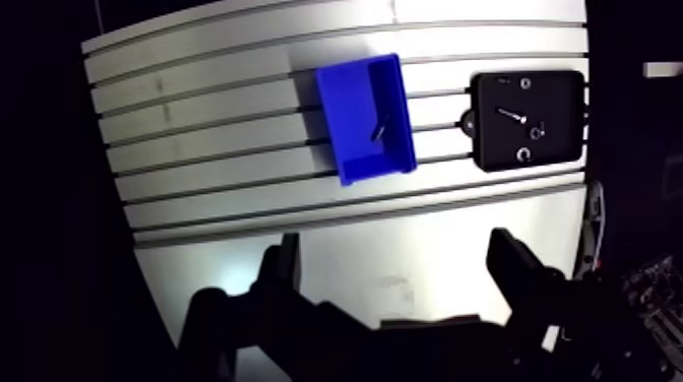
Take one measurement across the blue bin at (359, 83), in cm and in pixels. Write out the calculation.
Physical size: about 16.0 cm
Opposite edges: (356, 61), (379, 175)
Apparent size = sqrt((379 - 356)^2 + (175 - 61)^2) = 116 px
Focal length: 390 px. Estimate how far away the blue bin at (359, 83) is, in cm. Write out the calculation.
Distance = focal length * physical size / apparent size = 390 * 16.0 / 116 = 53.8 cm
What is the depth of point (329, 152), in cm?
56.3
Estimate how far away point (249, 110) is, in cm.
53.7
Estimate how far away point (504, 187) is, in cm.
58.9
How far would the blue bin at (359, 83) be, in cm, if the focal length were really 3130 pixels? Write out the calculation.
Distance = focal length * physical size / apparent size = 3130 * 16.0 / 116 = 431.7 cm
